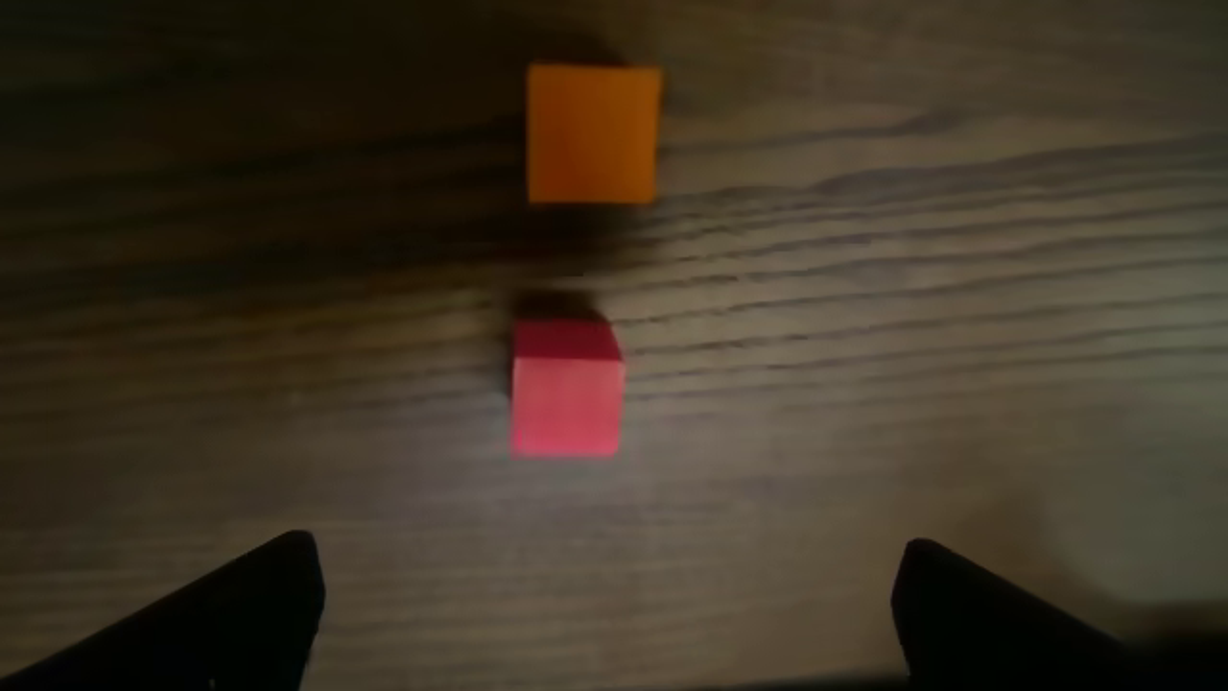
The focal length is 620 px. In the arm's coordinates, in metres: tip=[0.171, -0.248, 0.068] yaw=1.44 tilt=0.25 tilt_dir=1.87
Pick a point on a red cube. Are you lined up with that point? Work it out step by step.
Red cube: at (568, 373)
Going straight down, the gripper lands at: (564, 416)
Gap right in the picture ~ 0.001 m
Gap up in the picture ~ 0.010 m
Picture right, in the arm's axes = (cos(yaw), sin(yaw)) = (cos(1.44), sin(1.44)) = (0.130, 0.991)
Picture up, in the arm's axes = (-sin(yaw), cos(yaw)) = (-0.991, 0.130)
Move = gap right * picture right + gap up * picture up = 0.001 * (0.130, 0.991) + 0.010 * (-0.991, 0.130) = (-0.010, 0.002) m
Target = tip + move = (0.171, -0.248) + (-0.010, 0.002) = (0.161, -0.246) m
Length of the move = sqrt((-0.010)**2 + 0.002**2) = 0.010 m
Lined up (within 0.02 m)? 0.010 < 0.02, so yes
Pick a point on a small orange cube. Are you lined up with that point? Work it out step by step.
Small orange cube: at (595, 104)
Going straight down, the gripper lands at: (564, 416)
Gap right in the picture ~ 0.008 m
Gap up in the picture ~ 0.069 m
Picture right, in the arm's axes = (cos(yaw), sin(yaw)) = (cos(1.44), sin(1.44)) = (0.130, 0.991)
Picture up, in the arm's axes = (-sin(yaw), cos(yaw)) = (-0.991, 0.130)
Move = gap right * picture right + gap up * picture up = 0.008 * (0.130, 0.991) + 0.069 * (-0.991, 0.130) = (-0.067, 0.017) m
Target = tip + move = (0.171, -0.248) + (-0.067, 0.017) = (0.104, -0.231) m
Length of the move = sqrt((-0.067)**2 + 0.017**2) = 0.069 m
Lined up (within 0.02 m)? 0.069 >= 0.02, so no
